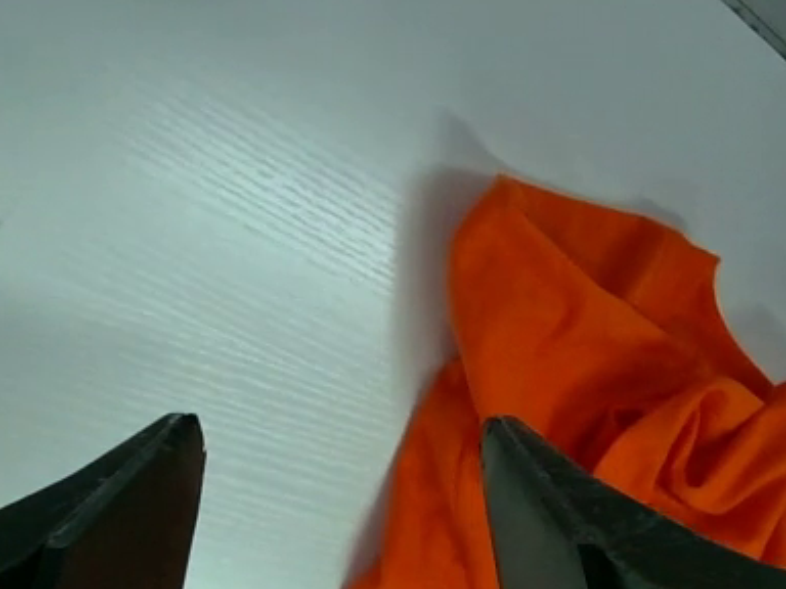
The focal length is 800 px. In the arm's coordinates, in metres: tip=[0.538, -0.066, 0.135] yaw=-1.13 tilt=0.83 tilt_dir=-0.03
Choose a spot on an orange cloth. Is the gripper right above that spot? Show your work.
Orange cloth: at (594, 336)
Spot straight below the gripper: (187, 339)
Offset right in the picture ≈ 0.144 m
Offset up in the picture ≈ -0.007 m
Picture right, in the arm's axes = (cos(yaw), sin(yaw)) = (cos(-1.13), sin(-1.13)) = (0.427, -0.904)
Picture up, in the arm's axes = (-sin(yaw), cos(yaw)) = (0.904, 0.427)
Move = offset right × picture right + offset up × picture up = 0.144 × (0.427, -0.904) + (-0.007) × (0.904, 0.427) = (0.055, -0.133) m
New position = tip + move = (0.538, -0.066) + (0.055, -0.133) = (0.593, -0.199) m
Distance to move = √(0.055² + (-0.133)²) = 0.144 m
Lined up (within 0.02 m)? 0.144 ≥ 0.02, so no
